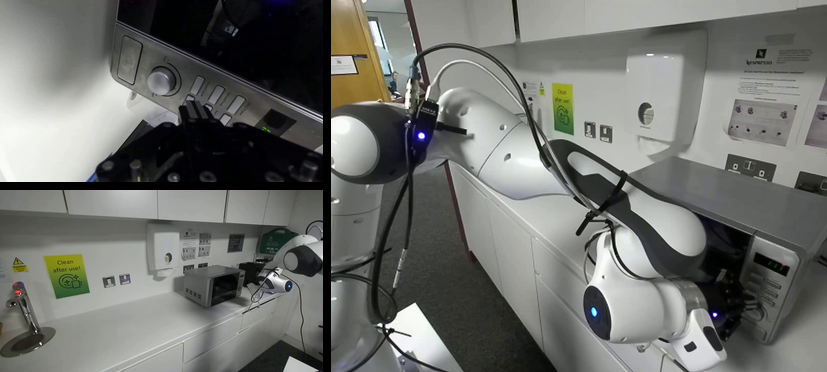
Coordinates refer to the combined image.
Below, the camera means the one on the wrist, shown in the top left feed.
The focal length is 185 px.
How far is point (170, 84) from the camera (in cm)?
20.4
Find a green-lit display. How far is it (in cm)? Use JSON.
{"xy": [275, 122], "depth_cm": 17.8}
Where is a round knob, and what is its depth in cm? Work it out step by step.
Pixel: (161, 81)
Endpoints: (152, 92), (170, 69)
Apparent size = sqrt((170 - 152)**2 + (92 - 69)**2) = 29 px
True size ~ 3.4 cm
Distance from the camera = focal length * true size / apparent size = 185 * 3.4 / 29 = 21.7 cm
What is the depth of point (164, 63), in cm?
20.5
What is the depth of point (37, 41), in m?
0.160
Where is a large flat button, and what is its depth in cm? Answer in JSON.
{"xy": [129, 60], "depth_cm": 22.6}
